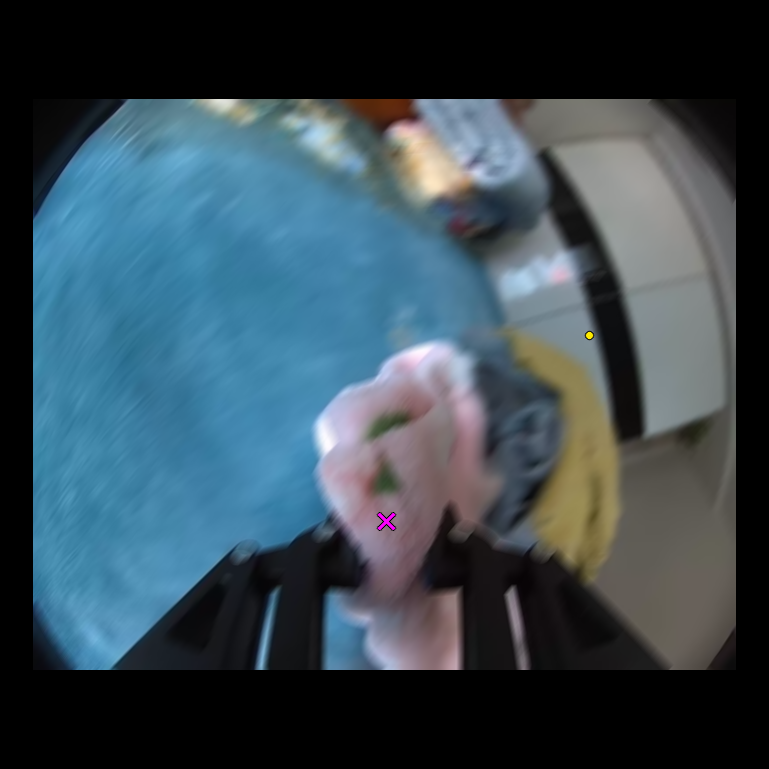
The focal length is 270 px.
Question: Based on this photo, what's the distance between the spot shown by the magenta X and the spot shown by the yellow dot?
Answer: 177.9 cm

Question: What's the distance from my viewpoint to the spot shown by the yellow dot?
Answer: 126.9 cm

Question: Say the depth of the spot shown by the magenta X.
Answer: 8.1 cm

